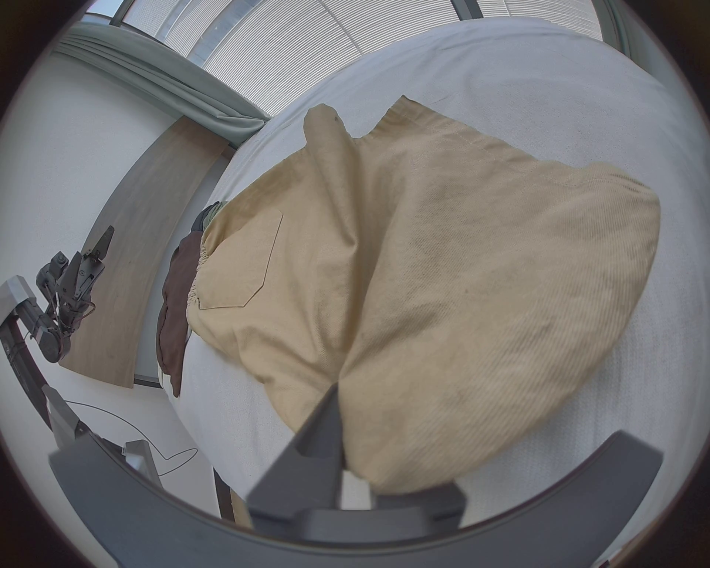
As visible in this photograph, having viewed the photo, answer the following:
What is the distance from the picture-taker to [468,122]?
123mm

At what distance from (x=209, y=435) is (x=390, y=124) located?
48.7 cm

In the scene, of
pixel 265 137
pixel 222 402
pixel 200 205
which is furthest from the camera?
pixel 200 205

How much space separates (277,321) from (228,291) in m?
0.08

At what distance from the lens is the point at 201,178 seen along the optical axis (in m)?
0.83

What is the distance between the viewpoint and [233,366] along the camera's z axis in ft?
0.63

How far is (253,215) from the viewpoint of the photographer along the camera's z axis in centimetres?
23.3

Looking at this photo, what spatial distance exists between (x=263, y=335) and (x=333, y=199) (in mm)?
130

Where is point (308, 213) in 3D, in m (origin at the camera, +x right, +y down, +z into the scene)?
(-0.042, -0.065, 0.168)

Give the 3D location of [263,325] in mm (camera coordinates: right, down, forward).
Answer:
(-85, 38, 167)

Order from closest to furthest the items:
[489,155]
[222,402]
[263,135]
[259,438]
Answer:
[489,155] < [259,438] < [222,402] < [263,135]

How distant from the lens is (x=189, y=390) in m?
0.27

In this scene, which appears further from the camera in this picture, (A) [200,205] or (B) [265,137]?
(A) [200,205]

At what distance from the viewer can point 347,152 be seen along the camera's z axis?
0.14 metres

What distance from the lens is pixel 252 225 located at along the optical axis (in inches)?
8.82

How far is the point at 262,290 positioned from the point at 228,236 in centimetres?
16.5

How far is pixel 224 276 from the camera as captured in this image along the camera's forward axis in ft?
0.64

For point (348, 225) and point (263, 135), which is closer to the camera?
point (348, 225)

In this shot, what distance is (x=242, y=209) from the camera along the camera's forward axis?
0.778 ft

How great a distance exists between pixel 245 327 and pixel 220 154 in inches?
54.58

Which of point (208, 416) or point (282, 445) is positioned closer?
point (282, 445)

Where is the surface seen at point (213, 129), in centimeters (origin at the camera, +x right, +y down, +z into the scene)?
(-86.6, -95.5, 80.5)

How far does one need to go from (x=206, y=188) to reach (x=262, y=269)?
1.16 metres
